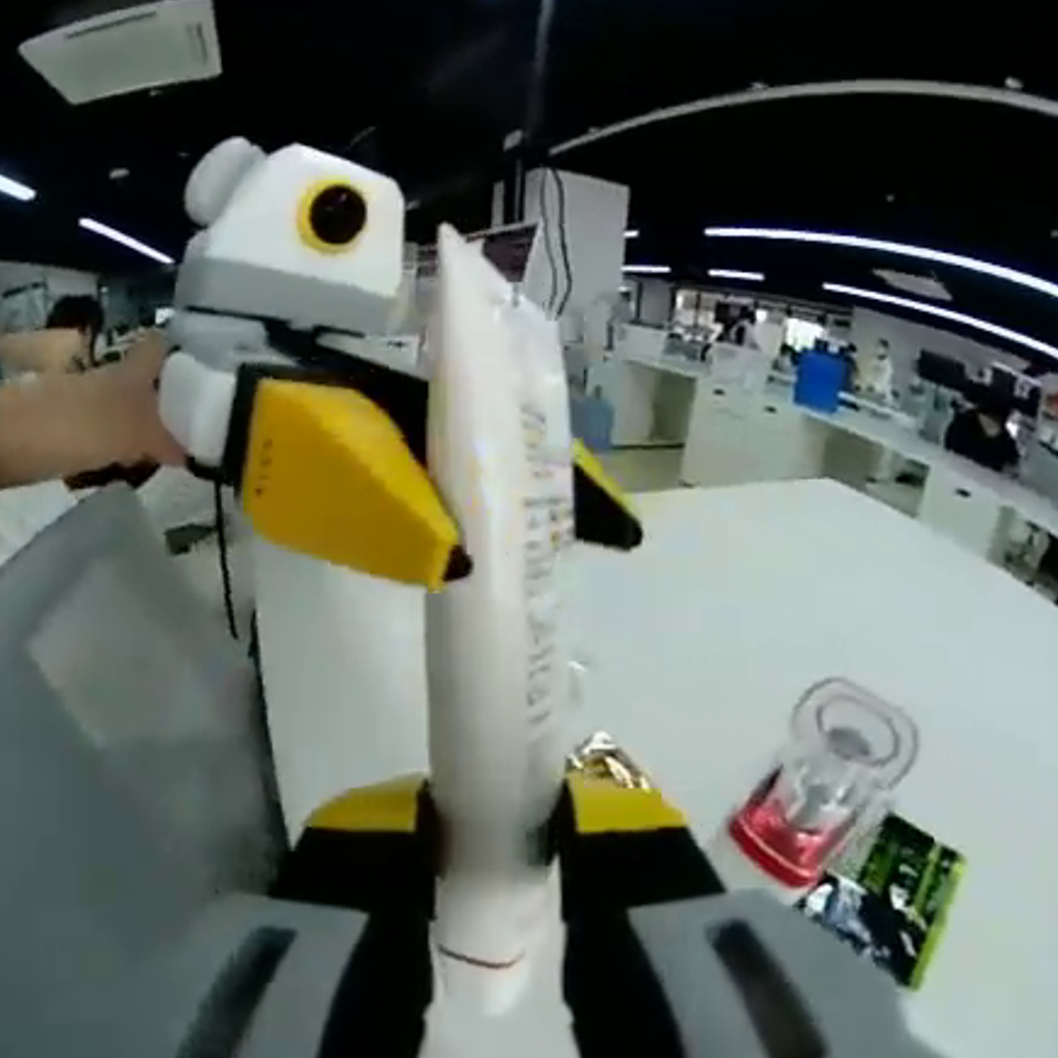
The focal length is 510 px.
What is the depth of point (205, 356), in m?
0.108
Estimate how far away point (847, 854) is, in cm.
21.3
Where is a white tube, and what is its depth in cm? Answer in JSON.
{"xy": [497, 674], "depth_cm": 9.1}
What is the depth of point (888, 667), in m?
0.385
